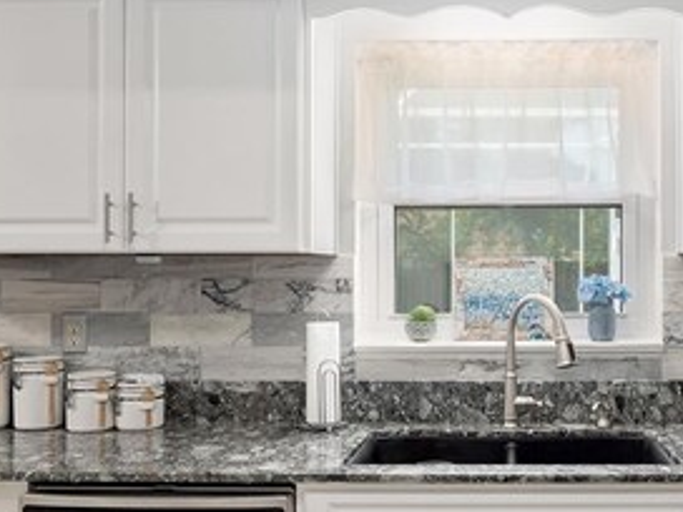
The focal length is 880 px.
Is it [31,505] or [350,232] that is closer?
[31,505]

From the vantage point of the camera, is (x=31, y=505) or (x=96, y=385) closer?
(x=31, y=505)

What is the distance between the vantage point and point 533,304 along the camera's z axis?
8.69ft

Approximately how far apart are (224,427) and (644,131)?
1510 mm

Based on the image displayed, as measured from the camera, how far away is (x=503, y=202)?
269cm

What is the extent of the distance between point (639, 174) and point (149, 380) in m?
1.54

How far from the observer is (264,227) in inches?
95.8

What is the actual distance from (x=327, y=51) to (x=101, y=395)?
1.15 metres

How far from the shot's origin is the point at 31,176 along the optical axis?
8.37 feet

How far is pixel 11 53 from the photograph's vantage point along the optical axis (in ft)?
8.41

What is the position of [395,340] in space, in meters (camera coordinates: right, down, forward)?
(0.18, 0.26, 2.79)

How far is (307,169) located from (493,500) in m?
1.02

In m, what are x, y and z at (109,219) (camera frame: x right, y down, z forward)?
(-0.60, -0.10, 2.51)

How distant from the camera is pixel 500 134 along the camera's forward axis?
2.67 meters

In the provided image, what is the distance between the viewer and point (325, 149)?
101 inches

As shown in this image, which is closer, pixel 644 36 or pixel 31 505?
pixel 31 505

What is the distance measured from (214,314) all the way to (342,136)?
0.66 m

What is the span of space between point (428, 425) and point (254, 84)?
3.50 feet

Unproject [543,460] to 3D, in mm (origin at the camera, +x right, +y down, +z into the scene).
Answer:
(572, 580, 2427)

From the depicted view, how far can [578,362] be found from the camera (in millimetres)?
2545

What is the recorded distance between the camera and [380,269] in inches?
112
